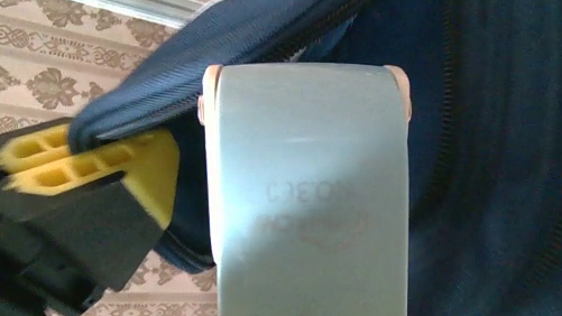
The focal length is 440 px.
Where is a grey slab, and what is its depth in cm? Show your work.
Location: (311, 259)
Edges: (217, 267), (406, 267)
Size in pixels = 406 - 217 = 189 px
Physical size ≈ 3.1 cm
Depth = focal length × physical size / size in pixels = 440 × 3.1 / 189 = 7.2 cm
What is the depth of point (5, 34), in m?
0.67
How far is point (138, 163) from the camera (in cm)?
16.9
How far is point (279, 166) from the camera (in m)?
0.07
